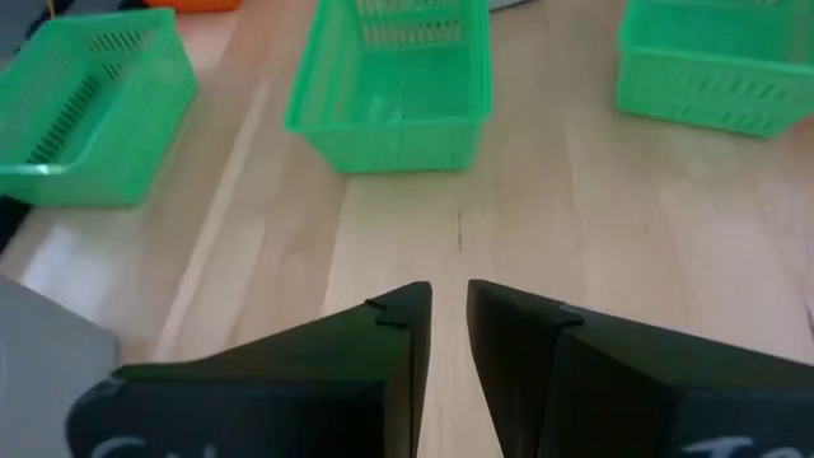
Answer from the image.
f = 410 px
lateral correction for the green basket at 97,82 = left
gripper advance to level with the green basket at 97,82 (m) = 0.284
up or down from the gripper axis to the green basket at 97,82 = up
